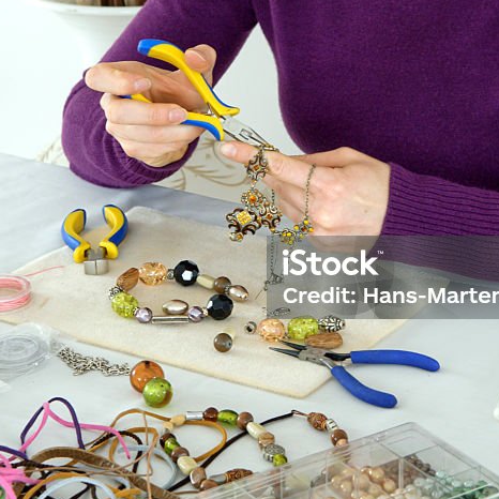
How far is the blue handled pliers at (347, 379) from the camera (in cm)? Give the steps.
Edges: (270, 349), (438, 363)
True size across the view ≈ 13.8 cm
Size in the image = sqrt((438 - 270)^2 + (363 - 349)^2) = 169 px
Focal length ≈ 1160 px
Distance from the camera = focal length * true size / size in the image = 1160 * 13.8 / 169 = 94.7 cm
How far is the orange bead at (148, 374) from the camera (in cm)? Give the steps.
Edges: (130, 385), (160, 365)
True size across the view ≈ 2.8 cm
Size in the image = sqrt((160 - 130)^2 + (385 - 365)^2) = 36 px
Distance from the camera = focal length * true size / size in the image = 1160 * 2.8 / 36 = 90.2 cm
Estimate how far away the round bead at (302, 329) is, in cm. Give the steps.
Edges: (286, 330), (319, 331)
True size across the view ≈ 2.8 cm
Size in the image = sqrt((319 - 286)^2 + (331 - 330)^2) = 33 px
Distance from the camera = focal length * true size / size in the image = 1160 * 2.8 / 33 = 98.4 cm
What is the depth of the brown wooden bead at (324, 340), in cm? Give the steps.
Edges: (305, 341), (343, 341)
True size across the view ≈ 3.1 cm
Size in the image = 343 - 305 = 38 px
Distance from the camera = focal length * true size / size in the image = 1160 * 3.1 / 38 = 94.6 cm
